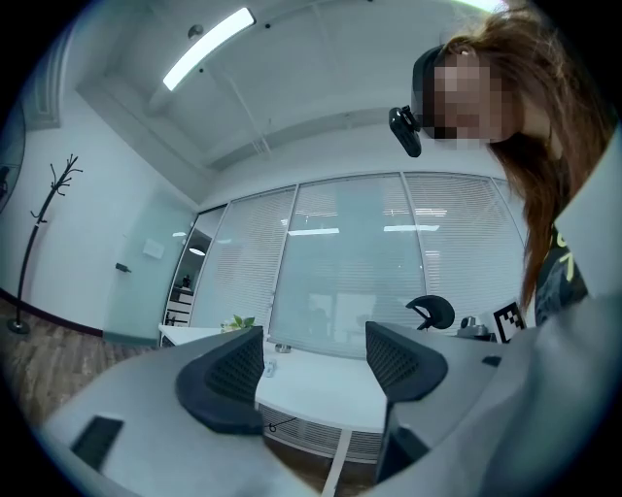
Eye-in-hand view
Compute the depth of the point at (382, 319) in camera coordinates. Measure in cm. A rough figure will do. Just the number.

82

Give the depth of the point at (310, 123) relative to the camera. Measure in cm. A rough figure will do. Just the number.

179

I'm trying to tell which is farther from the camera, the point at (217, 166) or the point at (336, 252).

point at (217, 166)

I want to know how far the point at (277, 271) is from the camera. Measure in cm. A rough figure will do. Just the number.

118

